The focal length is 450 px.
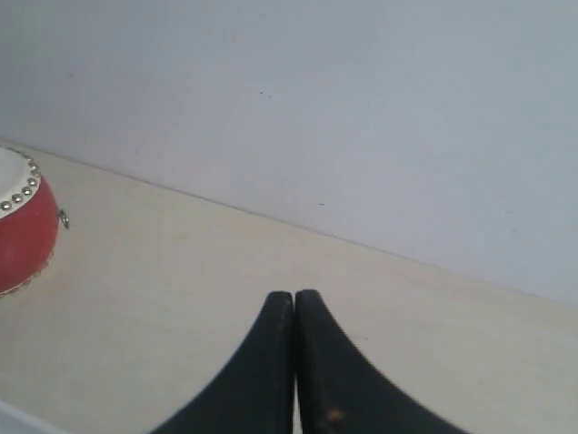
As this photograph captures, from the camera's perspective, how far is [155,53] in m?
0.492

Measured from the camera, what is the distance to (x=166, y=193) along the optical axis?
1.951ft

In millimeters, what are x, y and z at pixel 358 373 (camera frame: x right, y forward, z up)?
(12, 79, -27)

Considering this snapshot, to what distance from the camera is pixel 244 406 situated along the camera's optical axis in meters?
0.069

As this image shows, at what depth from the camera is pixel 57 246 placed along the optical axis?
19.37 inches

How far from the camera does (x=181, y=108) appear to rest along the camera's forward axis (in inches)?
20.65

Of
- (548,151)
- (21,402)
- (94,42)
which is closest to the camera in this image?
(21,402)

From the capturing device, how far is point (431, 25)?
0.391 metres

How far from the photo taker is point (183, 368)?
402mm

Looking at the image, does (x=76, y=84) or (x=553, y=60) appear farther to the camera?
(x=76, y=84)

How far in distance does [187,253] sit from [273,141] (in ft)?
0.529

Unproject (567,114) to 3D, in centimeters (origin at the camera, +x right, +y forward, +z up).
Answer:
(24.8, 40.1, 9.2)

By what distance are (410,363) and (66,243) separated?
1.254 feet

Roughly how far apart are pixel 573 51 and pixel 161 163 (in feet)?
1.513

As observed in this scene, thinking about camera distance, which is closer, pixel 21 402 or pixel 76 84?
pixel 21 402

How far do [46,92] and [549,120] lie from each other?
57.3 cm

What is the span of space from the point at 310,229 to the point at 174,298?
0.195 metres

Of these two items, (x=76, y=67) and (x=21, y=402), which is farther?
(x=76, y=67)

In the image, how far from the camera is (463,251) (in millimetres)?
524

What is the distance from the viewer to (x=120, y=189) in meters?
0.587

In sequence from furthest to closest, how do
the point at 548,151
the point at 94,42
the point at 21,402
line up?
the point at 94,42, the point at 548,151, the point at 21,402

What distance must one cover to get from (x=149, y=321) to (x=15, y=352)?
111 mm

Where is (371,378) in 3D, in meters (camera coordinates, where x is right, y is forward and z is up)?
(0.014, 0.077, -0.027)
